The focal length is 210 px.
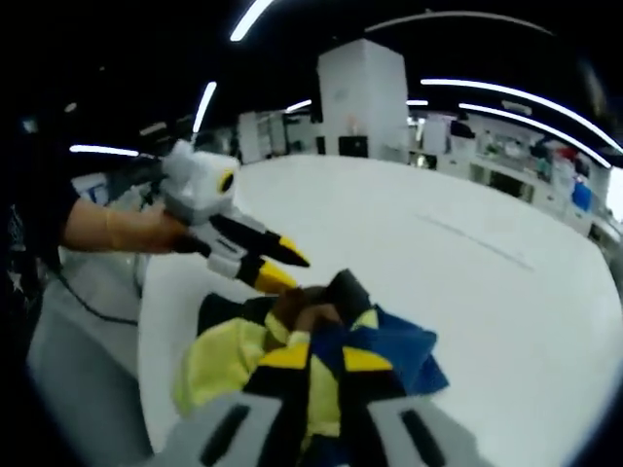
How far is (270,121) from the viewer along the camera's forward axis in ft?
16.37

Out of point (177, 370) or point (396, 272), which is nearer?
point (177, 370)

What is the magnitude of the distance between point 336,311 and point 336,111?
3.20 meters

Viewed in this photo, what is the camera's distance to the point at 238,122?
4628 mm

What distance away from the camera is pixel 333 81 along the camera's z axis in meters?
2.28

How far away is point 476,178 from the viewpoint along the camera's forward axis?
1.82 m

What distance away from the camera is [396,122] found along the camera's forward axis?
2.46 meters

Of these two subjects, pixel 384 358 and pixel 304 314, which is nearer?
pixel 384 358

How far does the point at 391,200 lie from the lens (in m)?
0.52

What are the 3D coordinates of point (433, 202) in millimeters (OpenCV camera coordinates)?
(314, -136, 495)

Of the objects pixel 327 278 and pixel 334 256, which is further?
pixel 334 256

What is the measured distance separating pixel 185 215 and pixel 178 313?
0.490 feet

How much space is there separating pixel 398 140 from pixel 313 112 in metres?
1.57

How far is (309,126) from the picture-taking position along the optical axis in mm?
4986

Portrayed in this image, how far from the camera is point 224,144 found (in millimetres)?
4759

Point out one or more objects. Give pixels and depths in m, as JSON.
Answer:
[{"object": "thin white strip", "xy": [477, 242], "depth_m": 0.315}, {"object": "garment", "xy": [219, 365], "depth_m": 0.116}]

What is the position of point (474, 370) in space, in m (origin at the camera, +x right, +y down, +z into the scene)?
(0.149, 0.114, 0.130)

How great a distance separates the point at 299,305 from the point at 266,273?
5.8 cm
